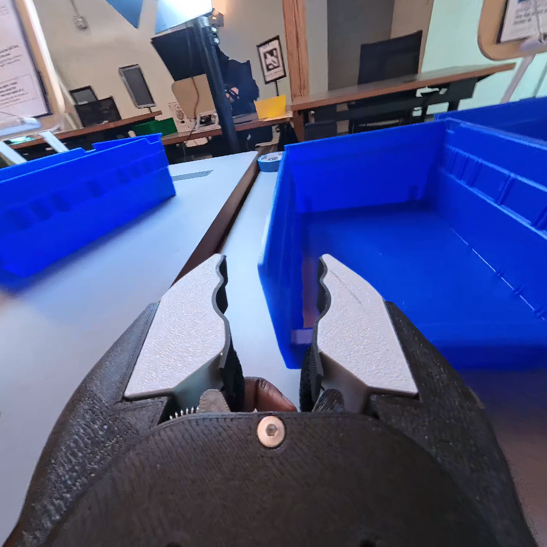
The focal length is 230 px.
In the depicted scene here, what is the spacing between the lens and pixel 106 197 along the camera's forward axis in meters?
0.348

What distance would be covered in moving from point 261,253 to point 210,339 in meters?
0.064

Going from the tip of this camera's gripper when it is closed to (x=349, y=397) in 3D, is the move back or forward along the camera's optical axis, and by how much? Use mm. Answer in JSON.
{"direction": "back", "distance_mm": 78}

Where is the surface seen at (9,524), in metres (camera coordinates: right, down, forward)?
(-0.122, 0.116, 0.106)

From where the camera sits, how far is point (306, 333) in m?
0.143

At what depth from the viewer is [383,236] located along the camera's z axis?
296 mm

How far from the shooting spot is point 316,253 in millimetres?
291

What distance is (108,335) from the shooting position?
0.623 feet

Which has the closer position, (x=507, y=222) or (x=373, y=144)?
(x=507, y=222)

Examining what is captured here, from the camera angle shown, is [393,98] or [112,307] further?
[393,98]

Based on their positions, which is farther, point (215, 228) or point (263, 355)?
point (215, 228)

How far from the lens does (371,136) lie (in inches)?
12.41

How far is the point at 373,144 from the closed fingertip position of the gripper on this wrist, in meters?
0.284

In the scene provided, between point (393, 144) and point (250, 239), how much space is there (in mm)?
240

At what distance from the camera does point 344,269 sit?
111mm

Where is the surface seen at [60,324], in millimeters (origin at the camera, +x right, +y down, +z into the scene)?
(-195, 47, 210)

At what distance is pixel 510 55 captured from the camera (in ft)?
1.200

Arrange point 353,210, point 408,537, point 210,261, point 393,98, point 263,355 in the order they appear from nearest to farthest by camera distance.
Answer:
point 408,537, point 210,261, point 263,355, point 353,210, point 393,98

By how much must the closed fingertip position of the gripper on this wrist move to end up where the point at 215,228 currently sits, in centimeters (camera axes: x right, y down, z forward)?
(-8.3, -5.6, 19.1)

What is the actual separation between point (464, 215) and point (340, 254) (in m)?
0.145

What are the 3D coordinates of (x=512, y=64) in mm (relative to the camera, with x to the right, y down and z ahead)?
(1301, -1138, 1249)

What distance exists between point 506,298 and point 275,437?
0.247m

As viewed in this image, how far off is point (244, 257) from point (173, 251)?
88mm

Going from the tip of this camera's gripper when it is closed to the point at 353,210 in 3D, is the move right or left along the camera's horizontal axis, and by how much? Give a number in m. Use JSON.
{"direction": "right", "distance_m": 0.128}

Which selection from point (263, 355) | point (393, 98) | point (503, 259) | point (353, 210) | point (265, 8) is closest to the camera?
point (263, 355)

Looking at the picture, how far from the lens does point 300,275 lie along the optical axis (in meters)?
0.249

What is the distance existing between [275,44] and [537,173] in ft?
9.495
